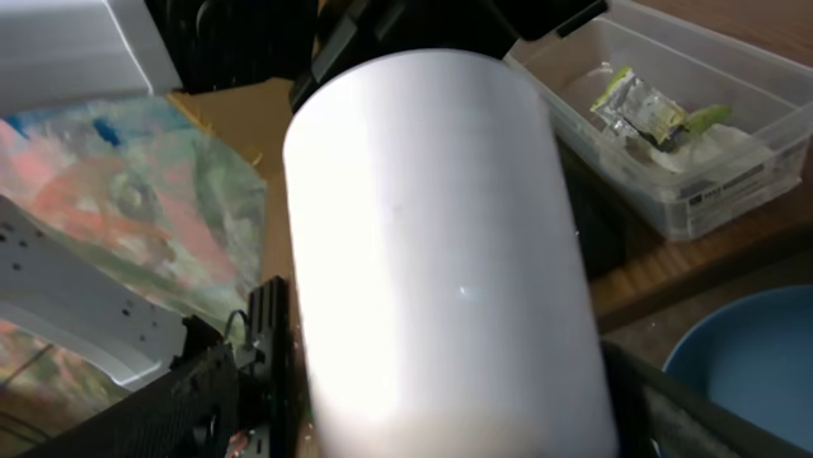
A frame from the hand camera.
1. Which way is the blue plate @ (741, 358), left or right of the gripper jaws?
right
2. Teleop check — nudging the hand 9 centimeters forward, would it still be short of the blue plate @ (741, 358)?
yep
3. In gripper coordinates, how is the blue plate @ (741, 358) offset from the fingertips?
right: 22.9 centimeters, then down: 12.5 centimeters, then forward: 14.5 centimeters
